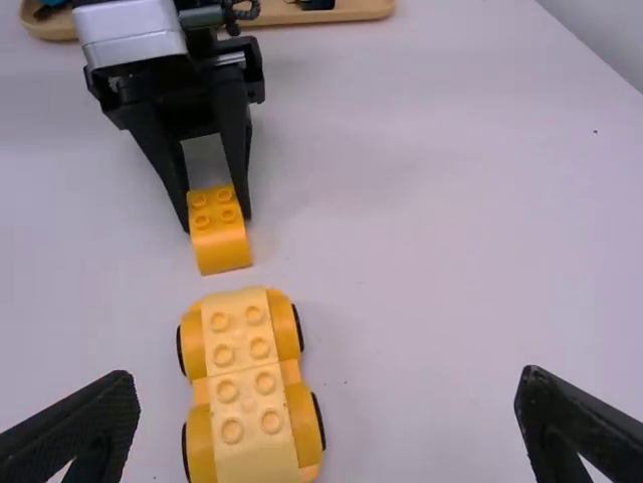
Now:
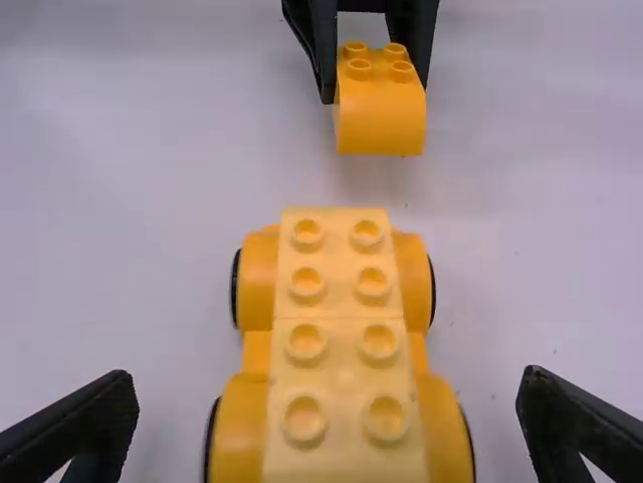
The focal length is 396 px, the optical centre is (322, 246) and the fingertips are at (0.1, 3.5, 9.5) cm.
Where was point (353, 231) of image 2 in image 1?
[245, 315]
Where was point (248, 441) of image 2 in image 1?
[206, 444]
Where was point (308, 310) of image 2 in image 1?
[225, 370]
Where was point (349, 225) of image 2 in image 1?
[242, 310]
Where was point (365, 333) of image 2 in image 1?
[257, 377]
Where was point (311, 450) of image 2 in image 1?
[237, 443]
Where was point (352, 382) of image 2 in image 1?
[253, 405]
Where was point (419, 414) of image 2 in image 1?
[288, 412]
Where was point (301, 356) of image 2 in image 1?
[224, 398]
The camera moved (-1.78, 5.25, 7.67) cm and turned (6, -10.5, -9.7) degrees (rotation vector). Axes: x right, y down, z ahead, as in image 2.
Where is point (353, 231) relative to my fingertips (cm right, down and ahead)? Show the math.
Same point in image 1: (245, 315)
Lens distortion: small
With the camera's turn undone = (245, 315) rotated by (-6, 10.5, 9.7) degrees = (303, 349)
Disparity in y = 349 - 231 = 118 px
Pixels from centre = 349 - 246 = 103 px
Depth = (focal length * move down - pixels from centre * move ahead) / disparity = (396 * 5.25 - 103 * 7.67) / 118 = (2079 - 790.01) / 118 = 1288.99 / 118 = 10.9 cm
Right of the camera = (x - centre x) * depth / focal length = (353 - 322) * 10.9 / 396 = 0.9 cm
Down from the camera = (y - centre y) * depth / focal length = (231 - 246) * 10.9 / 396 = -0.4 cm
From the fingertips = (right, down, depth) - fingertips = (0.9, -0.4, 10.9) - (0.1, 3.5, 9.5) = (0.8, -3.9, 1.4) cm
Between the fingers? no
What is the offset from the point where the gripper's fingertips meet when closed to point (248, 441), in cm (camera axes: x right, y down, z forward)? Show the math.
Same point in image 1: (206, 444)
Lens distortion: small, but there's too little parallax to triangulate reliably
Depth: about 8.1 cm
Right of the camera = (x - centre x) * depth / focal length = (248 - 322) * 8.1 / 396 = -1.5 cm
Down from the camera = (y - centre y) * depth / focal length = (441 - 246) * 8.1 / 396 = 4.0 cm
From the fingertips = (right, down, depth) - fingertips = (-1.5, 4.0, 8.1) - (0.1, 3.5, 9.5) = (-1.6, 0.5, -1.4) cm
Between the fingers? yes
